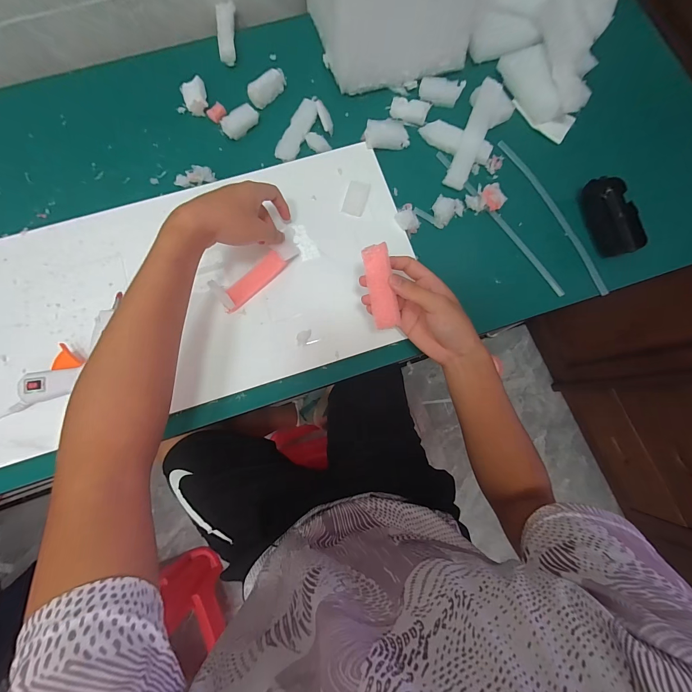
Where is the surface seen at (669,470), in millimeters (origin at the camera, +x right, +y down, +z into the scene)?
(853, 328, 825)

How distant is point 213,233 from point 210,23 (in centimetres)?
48.8

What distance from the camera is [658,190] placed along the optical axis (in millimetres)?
527

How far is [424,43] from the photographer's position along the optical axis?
17.94 inches

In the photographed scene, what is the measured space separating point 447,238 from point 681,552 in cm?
120.4

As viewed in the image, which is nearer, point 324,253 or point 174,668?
point 174,668

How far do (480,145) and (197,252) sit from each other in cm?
41.8

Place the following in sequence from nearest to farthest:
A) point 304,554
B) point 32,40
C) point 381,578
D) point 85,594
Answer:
1. point 85,594
2. point 381,578
3. point 304,554
4. point 32,40

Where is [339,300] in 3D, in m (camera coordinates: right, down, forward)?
(-0.009, -0.061, 0.414)

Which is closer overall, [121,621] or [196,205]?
[121,621]

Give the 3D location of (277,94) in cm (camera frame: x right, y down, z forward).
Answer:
(-10.6, -39.0, 48.6)

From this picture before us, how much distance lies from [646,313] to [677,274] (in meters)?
0.11

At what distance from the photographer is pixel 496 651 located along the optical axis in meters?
0.19

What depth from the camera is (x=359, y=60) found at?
1.478ft

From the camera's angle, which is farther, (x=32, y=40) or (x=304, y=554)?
(x=32, y=40)

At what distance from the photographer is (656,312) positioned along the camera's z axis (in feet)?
2.46

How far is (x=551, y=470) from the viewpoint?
112.2cm

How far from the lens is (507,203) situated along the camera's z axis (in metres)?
0.45

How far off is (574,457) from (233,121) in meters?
1.37

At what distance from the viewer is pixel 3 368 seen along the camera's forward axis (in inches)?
15.29

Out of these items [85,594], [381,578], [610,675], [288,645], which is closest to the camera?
[610,675]

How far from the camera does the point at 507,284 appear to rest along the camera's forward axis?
425 millimetres

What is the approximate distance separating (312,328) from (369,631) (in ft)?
0.97
